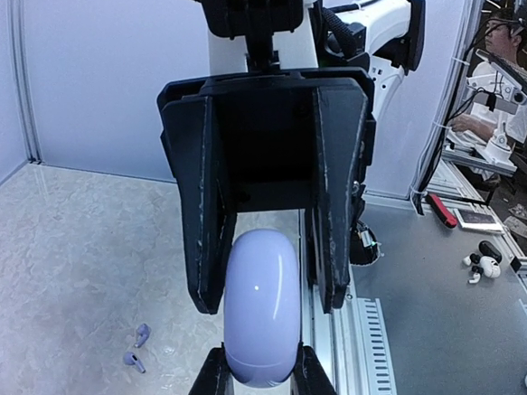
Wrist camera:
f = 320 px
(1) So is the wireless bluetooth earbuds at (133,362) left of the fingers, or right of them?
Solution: Left.
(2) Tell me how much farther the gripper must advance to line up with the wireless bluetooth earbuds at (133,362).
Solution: Around 16 cm.
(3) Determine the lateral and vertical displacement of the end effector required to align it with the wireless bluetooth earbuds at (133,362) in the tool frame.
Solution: Left: 15 cm; down: 24 cm.
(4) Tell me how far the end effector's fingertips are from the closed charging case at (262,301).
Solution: Around 3 cm.
